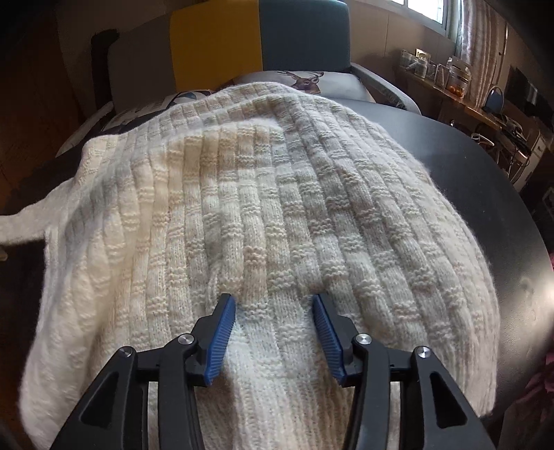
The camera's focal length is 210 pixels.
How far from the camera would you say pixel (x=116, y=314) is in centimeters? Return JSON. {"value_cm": 10.9}
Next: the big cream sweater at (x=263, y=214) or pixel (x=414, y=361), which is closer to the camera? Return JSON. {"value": "pixel (x=414, y=361)"}
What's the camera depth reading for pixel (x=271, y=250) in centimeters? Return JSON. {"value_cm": 12.0}
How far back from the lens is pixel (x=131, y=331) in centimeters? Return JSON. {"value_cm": 10.3}
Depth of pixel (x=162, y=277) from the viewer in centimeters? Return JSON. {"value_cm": 12.2}
